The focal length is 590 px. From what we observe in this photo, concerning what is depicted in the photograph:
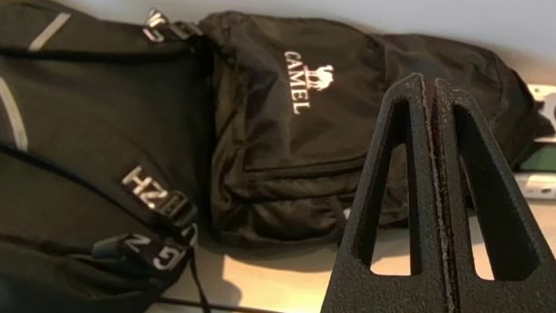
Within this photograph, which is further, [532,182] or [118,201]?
[532,182]

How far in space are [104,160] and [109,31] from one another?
0.176 metres

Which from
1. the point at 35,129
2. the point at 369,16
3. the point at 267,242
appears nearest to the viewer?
the point at 35,129

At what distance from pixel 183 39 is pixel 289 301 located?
0.318 metres

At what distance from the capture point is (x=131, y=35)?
66.8cm

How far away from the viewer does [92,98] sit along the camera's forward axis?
586mm

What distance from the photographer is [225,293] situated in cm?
65.4

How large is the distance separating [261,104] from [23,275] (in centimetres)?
28.5

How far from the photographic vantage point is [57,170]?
0.535 metres

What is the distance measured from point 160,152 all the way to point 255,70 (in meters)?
0.165

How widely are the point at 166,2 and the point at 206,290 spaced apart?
0.368 meters

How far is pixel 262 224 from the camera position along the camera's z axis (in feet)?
2.109

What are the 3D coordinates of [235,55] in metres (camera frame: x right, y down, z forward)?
(-0.048, -0.120, 0.712)

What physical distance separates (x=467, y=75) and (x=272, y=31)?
23.7 centimetres

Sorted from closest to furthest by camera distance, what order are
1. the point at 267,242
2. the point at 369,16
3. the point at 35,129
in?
the point at 35,129 < the point at 267,242 < the point at 369,16

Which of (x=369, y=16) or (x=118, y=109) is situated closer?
(x=118, y=109)

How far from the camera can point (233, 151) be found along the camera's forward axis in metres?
0.674

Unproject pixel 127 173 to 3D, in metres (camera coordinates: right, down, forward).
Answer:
(-0.128, 0.014, 0.545)

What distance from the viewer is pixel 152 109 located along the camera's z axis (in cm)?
61.5

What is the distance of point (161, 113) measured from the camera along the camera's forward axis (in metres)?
0.622

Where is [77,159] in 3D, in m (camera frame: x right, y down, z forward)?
(-0.166, 0.001, 0.534)

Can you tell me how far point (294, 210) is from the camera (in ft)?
2.058

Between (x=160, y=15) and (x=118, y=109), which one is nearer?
(x=118, y=109)
